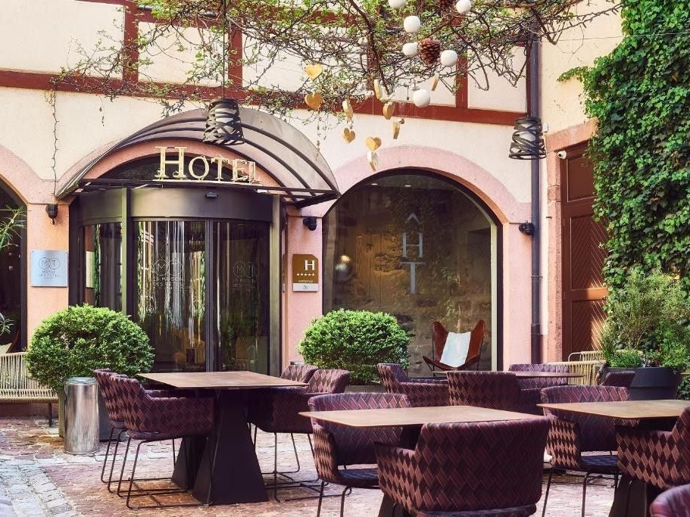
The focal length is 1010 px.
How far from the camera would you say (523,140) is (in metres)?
8.99

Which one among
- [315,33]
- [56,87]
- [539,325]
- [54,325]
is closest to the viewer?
[315,33]

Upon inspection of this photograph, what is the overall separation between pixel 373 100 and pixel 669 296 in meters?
4.41

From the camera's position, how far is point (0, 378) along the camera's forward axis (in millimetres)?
10124

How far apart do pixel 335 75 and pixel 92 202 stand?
3.12 metres

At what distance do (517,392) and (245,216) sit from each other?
5.20 m

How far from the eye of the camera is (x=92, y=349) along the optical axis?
9189 mm

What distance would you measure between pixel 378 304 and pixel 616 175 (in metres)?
3.75

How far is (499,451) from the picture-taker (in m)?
3.84

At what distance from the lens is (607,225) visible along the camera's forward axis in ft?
39.7

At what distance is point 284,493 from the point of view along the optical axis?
21.9ft

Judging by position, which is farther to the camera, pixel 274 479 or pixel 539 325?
pixel 539 325

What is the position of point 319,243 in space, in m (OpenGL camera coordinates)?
(-0.32, 0.19, -12.37)

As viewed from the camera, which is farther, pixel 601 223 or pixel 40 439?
pixel 601 223

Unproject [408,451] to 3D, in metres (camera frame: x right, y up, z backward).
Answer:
(0.25, -0.76, -3.93)

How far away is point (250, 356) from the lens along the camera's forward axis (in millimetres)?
11356

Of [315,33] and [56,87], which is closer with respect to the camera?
[315,33]

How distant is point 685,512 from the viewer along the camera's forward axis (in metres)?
2.18

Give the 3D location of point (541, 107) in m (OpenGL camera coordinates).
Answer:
(2.64, 2.03, -13.50)

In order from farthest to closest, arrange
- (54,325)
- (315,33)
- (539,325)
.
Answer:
(539,325)
(54,325)
(315,33)

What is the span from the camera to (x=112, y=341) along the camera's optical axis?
9.37 m

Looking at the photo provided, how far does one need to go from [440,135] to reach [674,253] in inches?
138

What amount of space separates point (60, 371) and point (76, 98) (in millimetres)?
3672
